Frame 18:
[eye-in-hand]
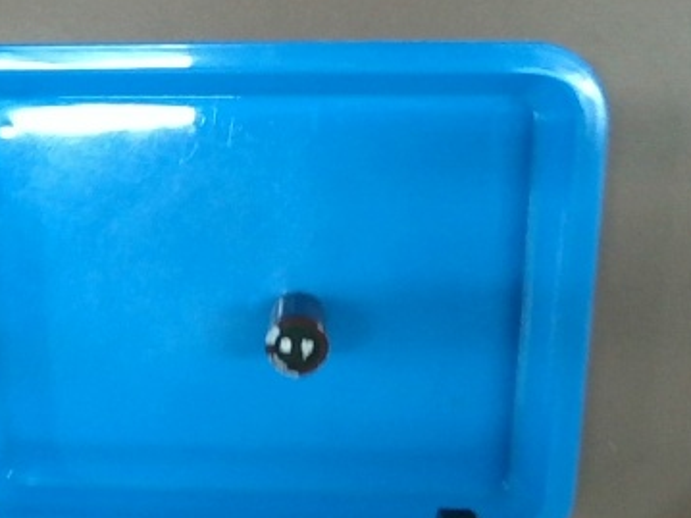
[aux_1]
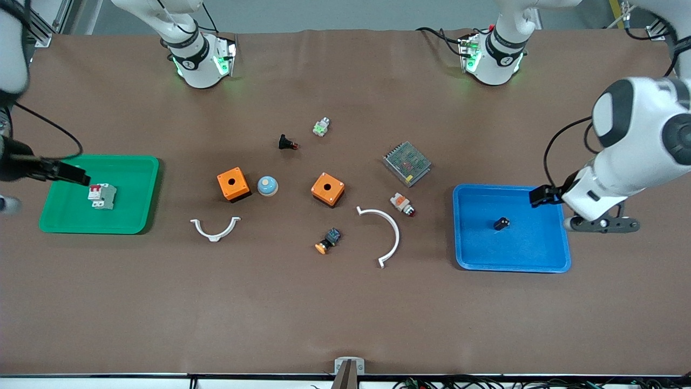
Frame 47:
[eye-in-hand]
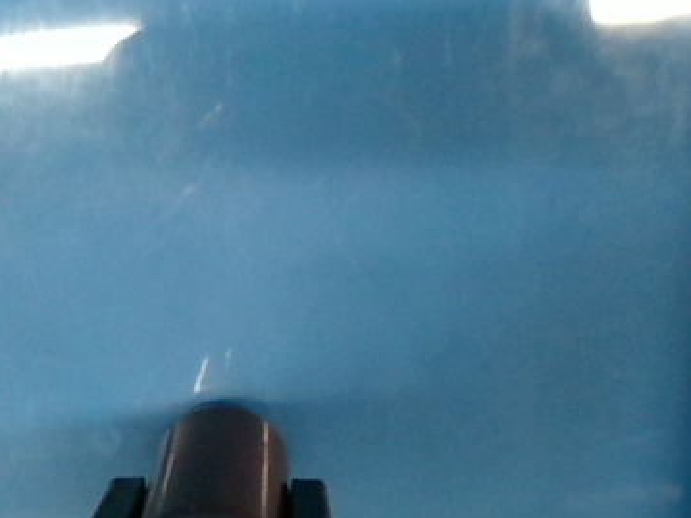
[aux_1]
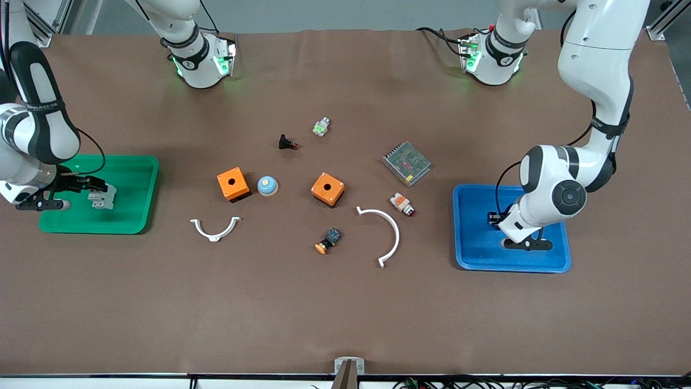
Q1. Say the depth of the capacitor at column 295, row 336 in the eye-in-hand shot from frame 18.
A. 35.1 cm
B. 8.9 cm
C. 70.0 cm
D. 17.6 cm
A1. A. 35.1 cm

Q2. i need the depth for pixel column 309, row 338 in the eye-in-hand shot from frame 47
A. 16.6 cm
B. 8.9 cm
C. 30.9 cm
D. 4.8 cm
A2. A. 16.6 cm

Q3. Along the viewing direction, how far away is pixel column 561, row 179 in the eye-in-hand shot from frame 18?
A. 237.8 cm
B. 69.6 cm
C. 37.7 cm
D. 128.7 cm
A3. C. 37.7 cm

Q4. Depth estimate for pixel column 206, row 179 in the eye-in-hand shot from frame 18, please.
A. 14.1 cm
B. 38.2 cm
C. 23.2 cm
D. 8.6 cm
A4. B. 38.2 cm

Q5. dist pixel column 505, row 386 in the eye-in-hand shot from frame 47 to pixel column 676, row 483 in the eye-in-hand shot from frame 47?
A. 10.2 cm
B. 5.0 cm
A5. B. 5.0 cm

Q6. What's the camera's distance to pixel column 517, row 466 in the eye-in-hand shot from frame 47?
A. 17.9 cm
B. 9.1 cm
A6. A. 17.9 cm

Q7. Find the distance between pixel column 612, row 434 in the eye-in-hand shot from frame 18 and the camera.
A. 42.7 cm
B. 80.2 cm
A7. A. 42.7 cm

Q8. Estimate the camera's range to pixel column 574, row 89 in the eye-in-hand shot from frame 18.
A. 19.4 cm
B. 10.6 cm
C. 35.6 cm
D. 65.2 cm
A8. C. 35.6 cm

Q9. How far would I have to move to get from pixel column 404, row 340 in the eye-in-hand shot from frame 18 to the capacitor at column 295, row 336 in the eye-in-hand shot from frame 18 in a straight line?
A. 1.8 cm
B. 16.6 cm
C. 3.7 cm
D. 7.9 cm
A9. D. 7.9 cm

